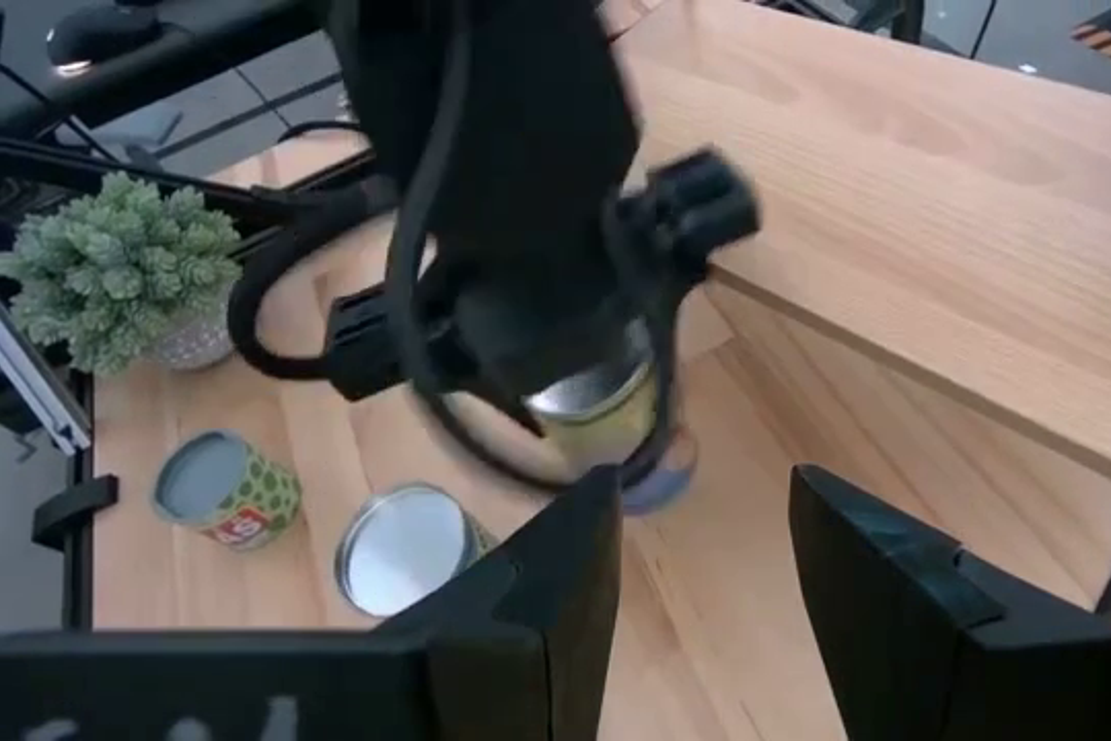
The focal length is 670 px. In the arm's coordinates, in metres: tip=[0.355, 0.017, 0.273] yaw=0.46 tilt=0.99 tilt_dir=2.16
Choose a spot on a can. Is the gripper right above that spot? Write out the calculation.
Can: at (225, 492)
Where the gripper would land: (767, 668)
Gap right in the picture ≈ -0.328 m
Gap up in the picture ≈ 0.130 m
Picture right, in the arm's axes = (cos(yaw), sin(yaw)) = (cos(0.46), sin(0.46)) = (0.896, 0.444)
Picture up, in the arm's axes = (-sin(yaw), cos(yaw)) = (-0.444, 0.896)
Move = gap right * picture right + gap up * picture up = -0.328 * (0.896, 0.444) + 0.130 * (-0.444, 0.896) = (-0.352, -0.029) m
New position = tip + move = (0.355, 0.017) + (-0.352, -0.029) = (0.003, -0.012) m
Distance to move = sqrt((-0.352)^2 + (-0.029)^2) = 0.353 m
Lined up (within 0.02 m)? 0.353 >= 0.02, so no
